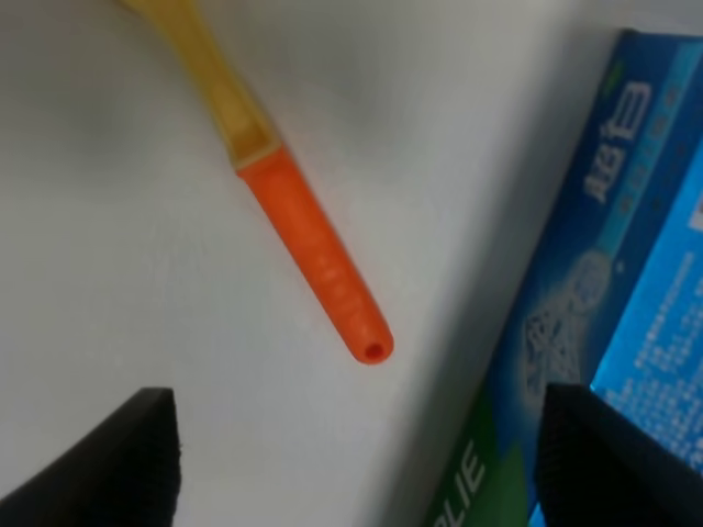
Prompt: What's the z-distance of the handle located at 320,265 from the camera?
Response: 19.3 cm

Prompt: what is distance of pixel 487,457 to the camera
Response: 20.2 cm

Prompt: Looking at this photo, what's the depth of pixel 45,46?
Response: 17.6 cm

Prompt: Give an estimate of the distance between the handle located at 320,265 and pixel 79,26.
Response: 8.9 cm

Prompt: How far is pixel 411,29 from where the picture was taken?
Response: 18.7 cm

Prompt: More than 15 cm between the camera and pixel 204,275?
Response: Yes

